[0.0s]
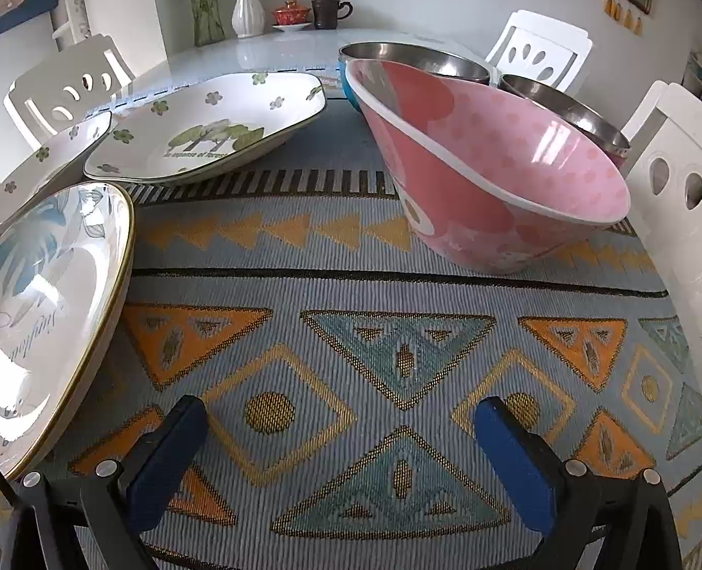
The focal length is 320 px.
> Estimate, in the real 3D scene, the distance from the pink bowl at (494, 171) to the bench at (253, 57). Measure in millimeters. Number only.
479
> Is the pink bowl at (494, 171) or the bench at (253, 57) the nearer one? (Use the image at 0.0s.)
pink bowl
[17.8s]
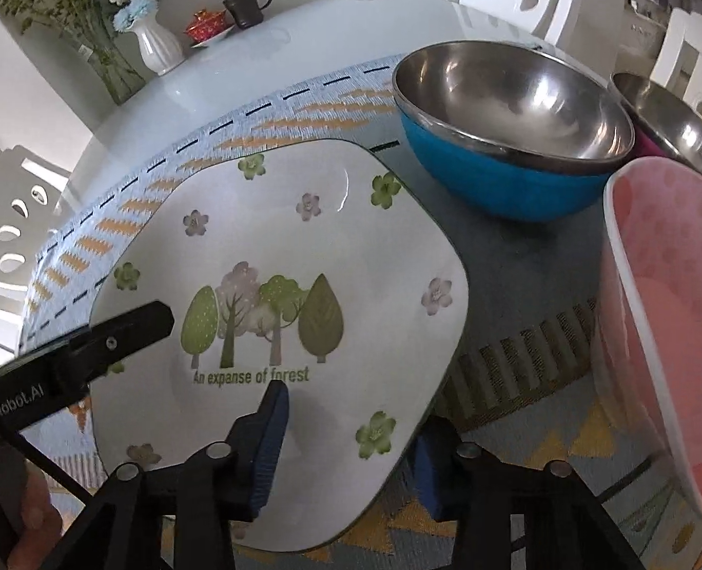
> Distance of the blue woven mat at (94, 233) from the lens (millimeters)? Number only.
238
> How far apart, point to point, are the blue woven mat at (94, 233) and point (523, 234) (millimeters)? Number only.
356
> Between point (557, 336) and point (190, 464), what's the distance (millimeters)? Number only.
141
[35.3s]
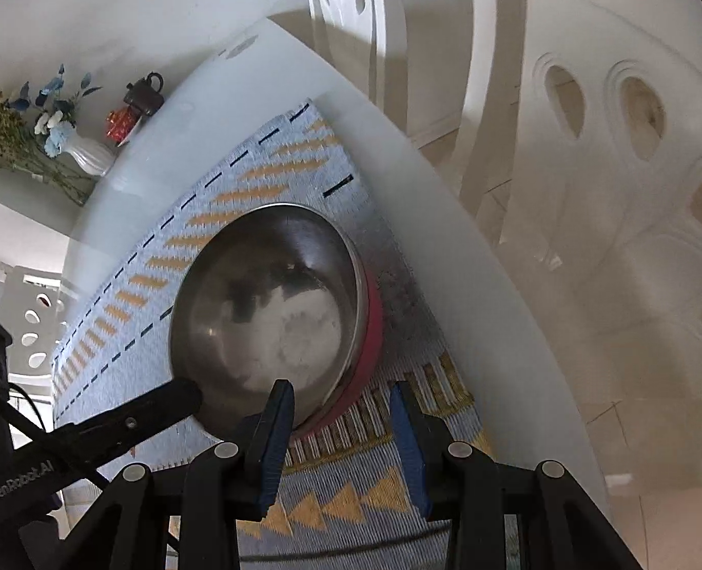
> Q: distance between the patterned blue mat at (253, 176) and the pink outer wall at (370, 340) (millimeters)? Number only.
227
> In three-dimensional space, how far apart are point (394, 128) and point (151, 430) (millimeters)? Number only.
256
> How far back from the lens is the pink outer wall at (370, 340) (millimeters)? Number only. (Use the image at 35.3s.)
123
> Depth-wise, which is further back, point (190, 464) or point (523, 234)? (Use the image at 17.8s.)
point (523, 234)
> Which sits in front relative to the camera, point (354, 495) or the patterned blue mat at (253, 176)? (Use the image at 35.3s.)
point (354, 495)
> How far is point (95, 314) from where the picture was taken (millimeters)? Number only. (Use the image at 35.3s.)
363
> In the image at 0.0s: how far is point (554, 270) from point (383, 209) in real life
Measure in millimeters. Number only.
104
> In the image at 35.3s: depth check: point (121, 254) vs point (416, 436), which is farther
point (121, 254)
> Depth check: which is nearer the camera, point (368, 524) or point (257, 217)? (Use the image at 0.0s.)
point (368, 524)
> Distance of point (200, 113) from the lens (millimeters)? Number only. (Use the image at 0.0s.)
246
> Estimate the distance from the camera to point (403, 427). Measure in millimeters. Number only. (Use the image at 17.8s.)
88
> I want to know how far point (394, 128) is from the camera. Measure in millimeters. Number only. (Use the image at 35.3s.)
231
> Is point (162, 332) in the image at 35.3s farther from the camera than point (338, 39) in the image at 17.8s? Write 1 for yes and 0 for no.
0
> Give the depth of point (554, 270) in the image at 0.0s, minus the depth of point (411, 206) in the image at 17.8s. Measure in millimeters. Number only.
27
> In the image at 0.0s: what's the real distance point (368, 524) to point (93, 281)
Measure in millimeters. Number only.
176
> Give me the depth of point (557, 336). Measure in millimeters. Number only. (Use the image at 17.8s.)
114
